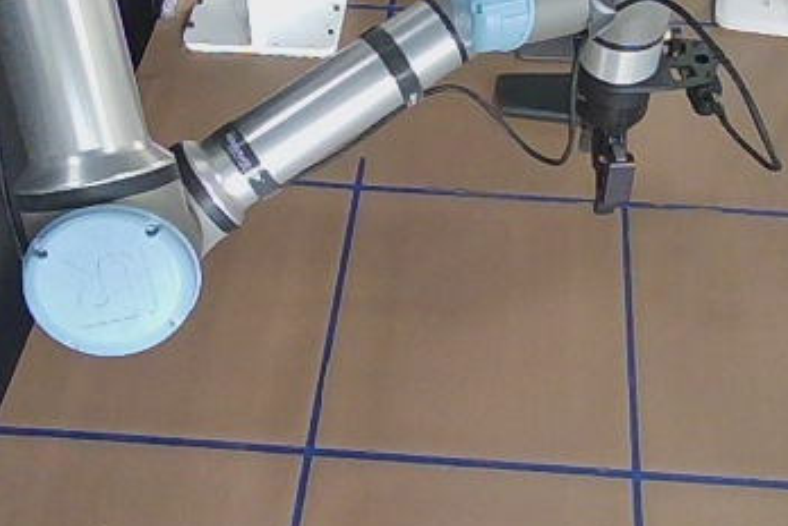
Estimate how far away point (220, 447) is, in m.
1.026
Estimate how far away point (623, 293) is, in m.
1.152
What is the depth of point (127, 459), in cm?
101.6
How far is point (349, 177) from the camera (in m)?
1.265
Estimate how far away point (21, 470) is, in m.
1.007
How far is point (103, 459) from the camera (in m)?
1.016
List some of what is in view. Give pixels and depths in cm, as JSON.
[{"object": "white desk lamp", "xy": [771, 7], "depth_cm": 144.8}]
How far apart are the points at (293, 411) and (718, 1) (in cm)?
101.1
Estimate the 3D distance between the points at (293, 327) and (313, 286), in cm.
6.5
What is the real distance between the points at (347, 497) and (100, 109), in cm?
58.1
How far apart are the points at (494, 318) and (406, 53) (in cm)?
46.3
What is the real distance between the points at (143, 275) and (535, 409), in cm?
59.2
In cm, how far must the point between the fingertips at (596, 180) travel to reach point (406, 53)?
27.7
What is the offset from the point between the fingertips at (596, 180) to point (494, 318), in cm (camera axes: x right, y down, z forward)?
-10.7, 17.7, 19.5
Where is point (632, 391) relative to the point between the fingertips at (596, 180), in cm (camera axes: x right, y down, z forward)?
6.7, 26.3, 13.6
